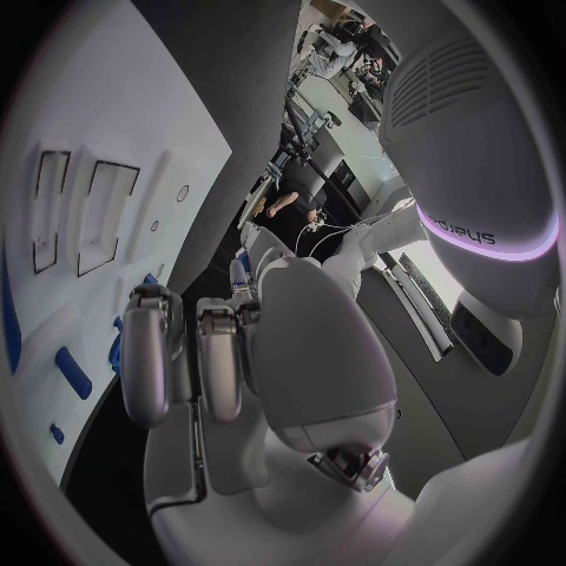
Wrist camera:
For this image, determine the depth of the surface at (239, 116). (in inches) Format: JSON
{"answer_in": 7.7}
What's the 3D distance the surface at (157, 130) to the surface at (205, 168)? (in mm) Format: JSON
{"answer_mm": 123}
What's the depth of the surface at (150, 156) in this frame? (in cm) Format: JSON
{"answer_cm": 9.3}
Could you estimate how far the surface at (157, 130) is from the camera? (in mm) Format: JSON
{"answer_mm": 84}
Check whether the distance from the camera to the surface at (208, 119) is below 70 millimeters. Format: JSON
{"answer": false}
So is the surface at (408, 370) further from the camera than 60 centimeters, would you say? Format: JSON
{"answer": true}
